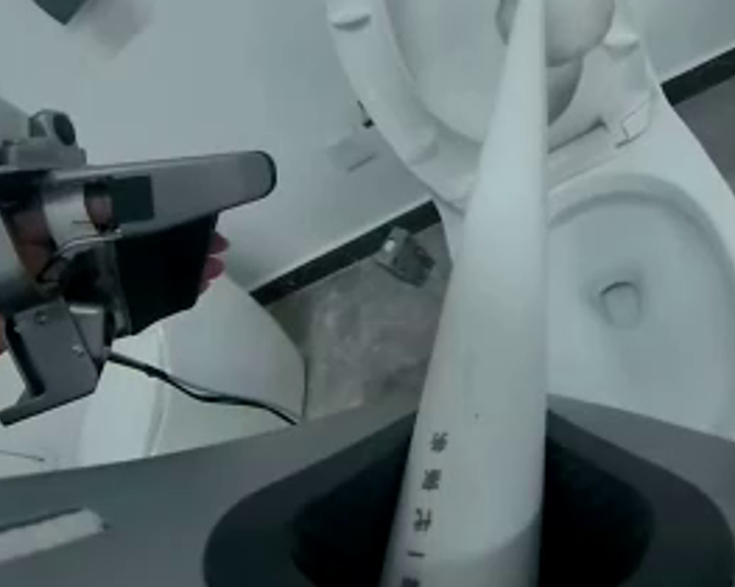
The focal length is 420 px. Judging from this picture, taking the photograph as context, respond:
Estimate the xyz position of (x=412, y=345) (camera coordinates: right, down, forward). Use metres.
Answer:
(0.111, 0.133, 1.111)

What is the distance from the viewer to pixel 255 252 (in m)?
1.349

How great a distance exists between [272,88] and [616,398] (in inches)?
34.79

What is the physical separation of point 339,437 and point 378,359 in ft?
3.555

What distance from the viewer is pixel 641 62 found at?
15.86 inches

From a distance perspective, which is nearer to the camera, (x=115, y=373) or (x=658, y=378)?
(x=658, y=378)

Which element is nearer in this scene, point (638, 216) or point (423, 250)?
point (638, 216)

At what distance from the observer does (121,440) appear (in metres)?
0.913

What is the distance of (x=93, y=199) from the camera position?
0.194m

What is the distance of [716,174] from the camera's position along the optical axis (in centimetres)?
38.7

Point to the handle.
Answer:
(479, 289)

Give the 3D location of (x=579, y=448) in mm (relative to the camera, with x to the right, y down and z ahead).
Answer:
(40, 33, 79)

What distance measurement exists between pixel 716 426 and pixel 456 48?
1.857 feet

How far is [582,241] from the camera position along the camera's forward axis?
0.626m

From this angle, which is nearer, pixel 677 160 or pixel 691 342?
pixel 677 160

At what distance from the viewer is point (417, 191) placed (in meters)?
1.145

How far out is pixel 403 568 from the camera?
8.3cm

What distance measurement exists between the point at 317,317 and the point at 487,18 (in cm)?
107.3
